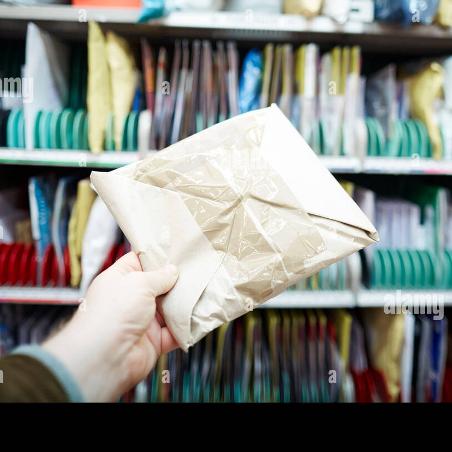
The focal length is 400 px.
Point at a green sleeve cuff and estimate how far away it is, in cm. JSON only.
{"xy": [54, 370], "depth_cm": 40.7}
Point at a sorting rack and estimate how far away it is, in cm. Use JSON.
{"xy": [235, 29], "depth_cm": 68.1}
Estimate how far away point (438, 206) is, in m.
0.72
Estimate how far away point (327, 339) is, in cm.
74.0
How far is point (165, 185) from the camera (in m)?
0.46
